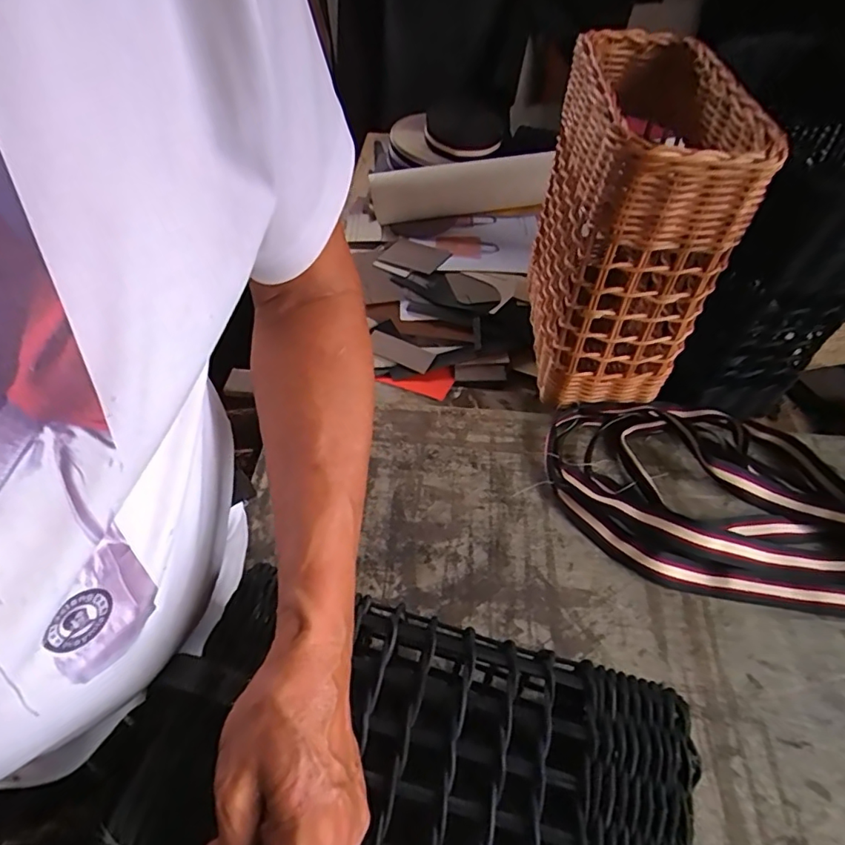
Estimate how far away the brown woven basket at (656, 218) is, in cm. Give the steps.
Opposite edges: (691, 36), (617, 402)
Physical size ≈ 39.3 cm
Size in the image = √((691 - 617)² + (402 - 36)²) = 373 px
Focal length ≈ 530 px
Depth = focal length × physical size / size in the image = 530 × 39.3 / 373 = 55.8 cm
